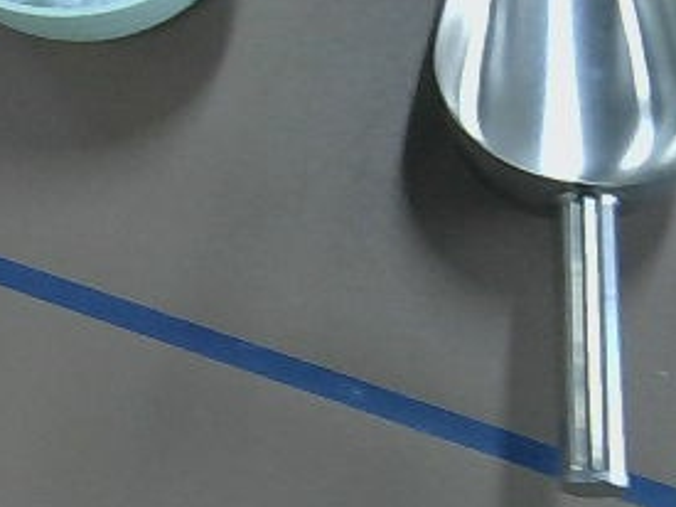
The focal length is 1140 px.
Q1. If I'm looking through this camera, how far away is the spot at pixel [347, 227] (inches)? Leave out the unit.
A1. 16.1

Q2. quick q: the spot at pixel [84, 195] under 40 inches from the cam? Write 1 for yes and 0 for no.
A2. 1

Q3. What's the camera depth reading for the spot at pixel [306, 99] (inches)? Leave out the unit.
A3. 16.7

Q4. Please determine how far apart the spot at pixel [512, 129] and the spot at pixel [306, 99] are. Measure in inches. Leave out the unit.
A4. 3.0

Q5. distance from camera to the spot at pixel [512, 129] (inches)? Leave out the unit.
A5. 15.6

Q6. I want to know how far the spot at pixel [84, 195] is from the spot at pixel [487, 244]. Measure in inches. Leave out the unit.
A6. 5.7

